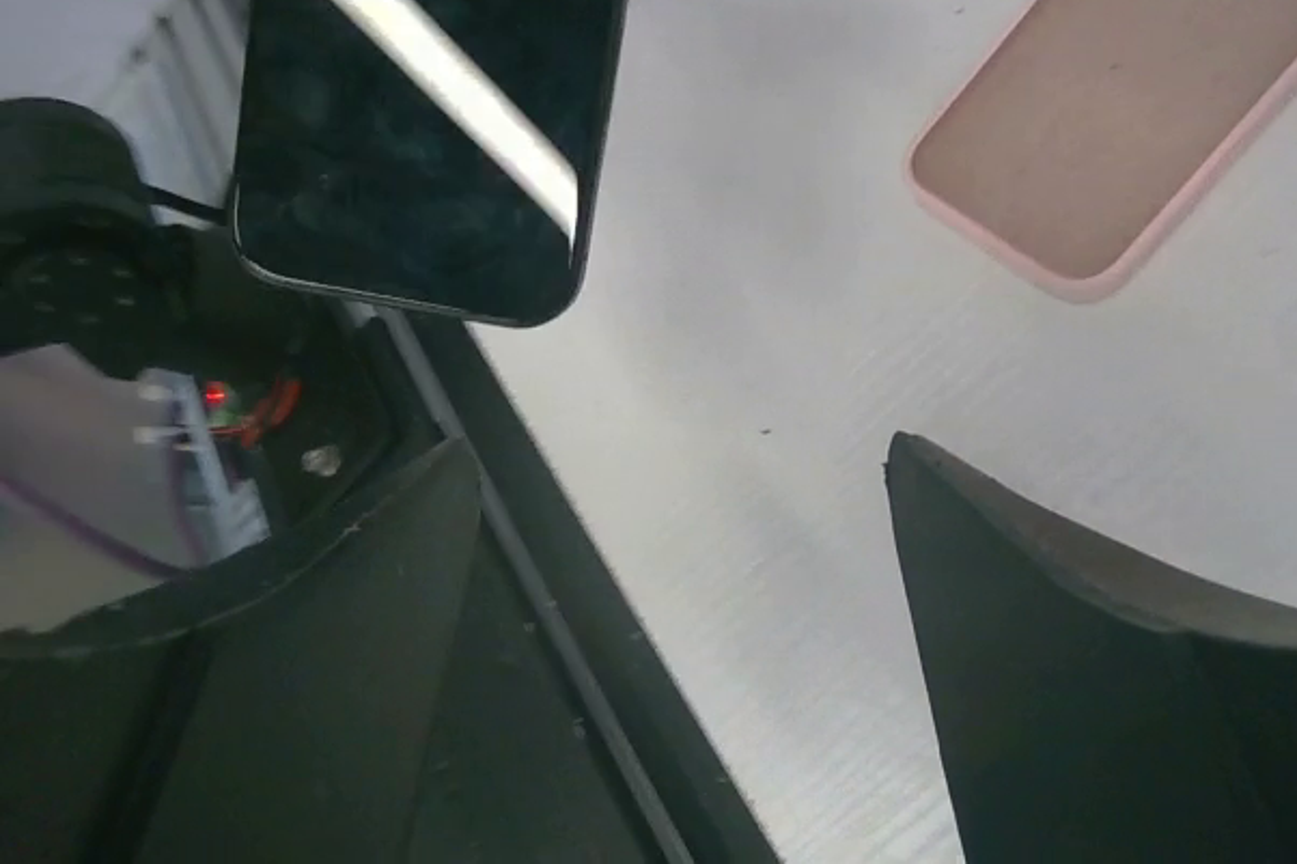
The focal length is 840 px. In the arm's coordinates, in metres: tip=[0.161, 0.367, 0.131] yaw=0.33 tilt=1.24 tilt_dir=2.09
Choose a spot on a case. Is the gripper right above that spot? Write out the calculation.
Case: at (1153, 70)
Going straight down, the gripper lands at: (884, 524)
Offset right in the image ≈ 0.091 m
Offset up in the image ≈ 0.125 m
Image right, in the arm's axes = (cos(yaw), sin(yaw)) = (cos(0.33), sin(0.33)) = (0.946, 0.324)
Image up, in the arm's axes = (-sin(yaw), cos(yaw)) = (-0.324, 0.946)
Move = offset right × image right + offset up × image up = 0.091 × (0.946, 0.324) + 0.125 × (-0.324, 0.946) = (0.046, 0.148) m
Target = tip + move = (0.161, 0.367) + (0.046, 0.148) = (0.207, 0.515) m
Length of the move = √(0.046² + 0.148²) = 0.155 m
Lined up (within 0.02 m)? 0.155 ≥ 0.02, so no
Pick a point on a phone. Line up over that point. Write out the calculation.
Phone: at (431, 70)
Going straight down, the gripper lands at: (884, 524)
Offset right in the image ≈ -0.030 m
Offset up in the image ≈ 0.069 m
Image right, in the arm's axes = (cos(yaw), sin(yaw)) = (cos(0.33), sin(0.33)) = (0.946, 0.324)
Image up, in the arm's axes = (-sin(yaw), cos(yaw)) = (-0.324, 0.946)
Move = offset right × image right + offset up × image up = -0.030 × (0.946, 0.324) + 0.069 × (-0.324, 0.946) = (-0.051, 0.056) m
Target = tip + move = (0.161, 0.367) + (-0.051, 0.056) = (0.110, 0.423) m
Length of the move = √((-0.051)² + 0.056²) = 0.076 m
Lined up already (within 0.02 m)? 0.076 ≥ 0.02, so no
